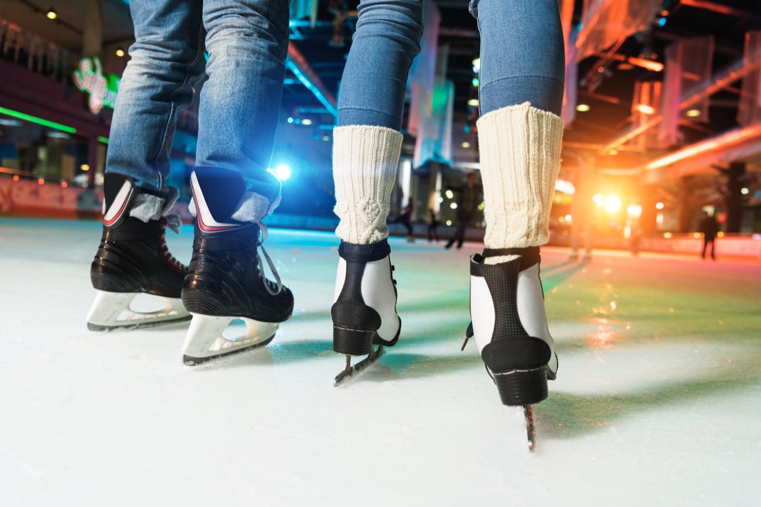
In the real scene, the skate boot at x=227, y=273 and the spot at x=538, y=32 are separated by 53.9 cm, point to point.
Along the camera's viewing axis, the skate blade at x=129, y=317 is 110.6 cm out.
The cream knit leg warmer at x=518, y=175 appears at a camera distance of 72.7 cm.
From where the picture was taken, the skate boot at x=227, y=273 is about 90.9 cm away.
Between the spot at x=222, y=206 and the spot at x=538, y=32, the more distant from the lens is the spot at x=222, y=206.
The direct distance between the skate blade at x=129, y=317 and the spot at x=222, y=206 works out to 34.6 cm.
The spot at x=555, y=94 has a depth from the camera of 73.9 cm.
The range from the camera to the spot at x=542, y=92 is 73.3 cm.
